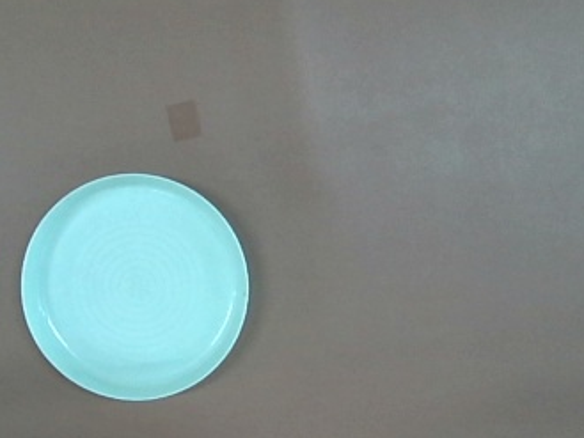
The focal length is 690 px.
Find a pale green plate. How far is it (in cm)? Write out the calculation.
Position in the image: (132, 273)
Endpoints: (22, 287), (247, 287)
Size in pixels = 247 - 22 = 225 px
True size ~ 18.6 cm
Depth = focal length * true size / size in pixels = 690 * 18.6 / 225 = 57.0 cm
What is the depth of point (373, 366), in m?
0.578
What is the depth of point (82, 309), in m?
0.575
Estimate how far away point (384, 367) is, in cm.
57.8
